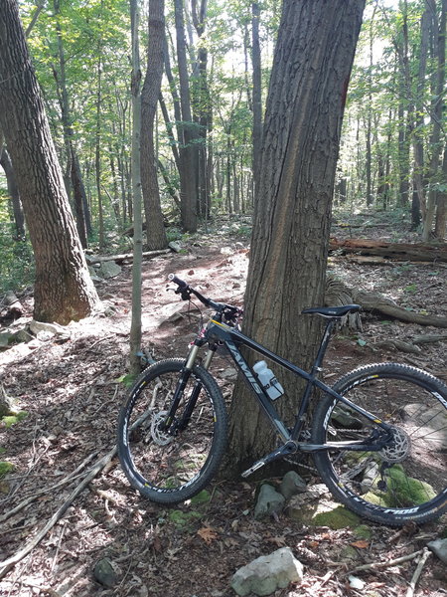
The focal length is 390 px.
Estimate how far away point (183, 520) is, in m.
2.598
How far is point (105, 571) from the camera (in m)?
2.230
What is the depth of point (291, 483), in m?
2.658
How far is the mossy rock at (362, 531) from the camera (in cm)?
234.6
